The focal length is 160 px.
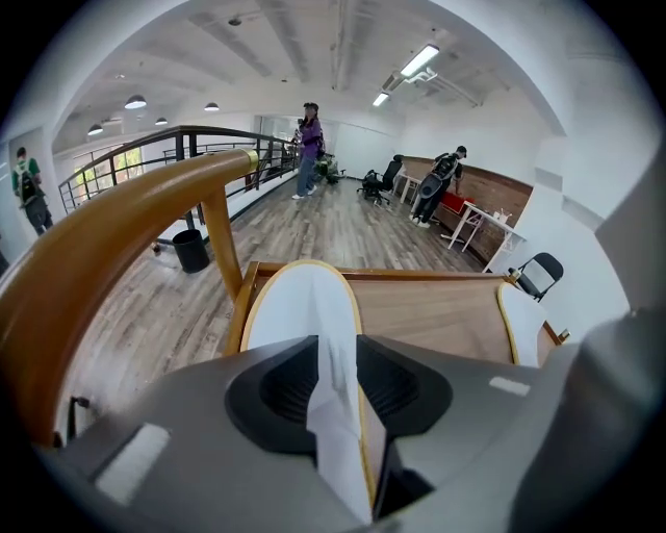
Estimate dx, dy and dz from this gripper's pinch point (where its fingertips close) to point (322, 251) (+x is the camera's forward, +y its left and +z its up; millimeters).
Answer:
(1359, 133, 145)

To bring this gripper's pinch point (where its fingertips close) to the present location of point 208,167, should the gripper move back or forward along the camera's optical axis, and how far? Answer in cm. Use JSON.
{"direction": "back", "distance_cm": 2.9}

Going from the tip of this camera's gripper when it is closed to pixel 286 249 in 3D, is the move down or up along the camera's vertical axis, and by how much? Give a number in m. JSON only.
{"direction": "up", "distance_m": 0.161}

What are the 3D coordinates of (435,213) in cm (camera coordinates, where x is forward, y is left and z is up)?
(337.9, -245.8, 115.8)

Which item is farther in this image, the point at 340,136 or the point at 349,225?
the point at 340,136

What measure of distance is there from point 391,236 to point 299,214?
1.307 metres

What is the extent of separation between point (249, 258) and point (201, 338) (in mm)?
716

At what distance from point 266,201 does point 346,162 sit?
14.472 ft

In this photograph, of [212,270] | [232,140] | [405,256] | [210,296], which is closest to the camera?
[210,296]

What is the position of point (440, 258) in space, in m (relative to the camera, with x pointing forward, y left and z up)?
(1.851, -1.399, 0.030)

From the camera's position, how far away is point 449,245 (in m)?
2.322

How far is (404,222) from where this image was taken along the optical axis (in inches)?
108.06

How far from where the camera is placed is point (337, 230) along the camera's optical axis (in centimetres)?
189.4

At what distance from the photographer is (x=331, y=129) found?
4.703 m

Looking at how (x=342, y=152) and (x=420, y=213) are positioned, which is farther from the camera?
(x=342, y=152)

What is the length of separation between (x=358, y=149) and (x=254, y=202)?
15.972 feet

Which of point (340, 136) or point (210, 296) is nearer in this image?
point (210, 296)

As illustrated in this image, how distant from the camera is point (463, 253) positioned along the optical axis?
2196mm

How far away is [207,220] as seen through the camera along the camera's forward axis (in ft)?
0.344

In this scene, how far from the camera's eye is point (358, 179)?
575.6 centimetres

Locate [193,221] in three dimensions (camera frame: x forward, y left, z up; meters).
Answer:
(1.110, 1.294, 0.362)

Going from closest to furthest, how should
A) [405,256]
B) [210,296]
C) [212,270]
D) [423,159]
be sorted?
[210,296] < [212,270] < [405,256] < [423,159]

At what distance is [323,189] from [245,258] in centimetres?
290.5

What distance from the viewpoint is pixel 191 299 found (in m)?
0.782

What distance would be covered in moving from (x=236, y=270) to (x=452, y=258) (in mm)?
2509

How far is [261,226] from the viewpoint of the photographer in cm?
165.0

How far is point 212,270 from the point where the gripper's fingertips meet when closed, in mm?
1307
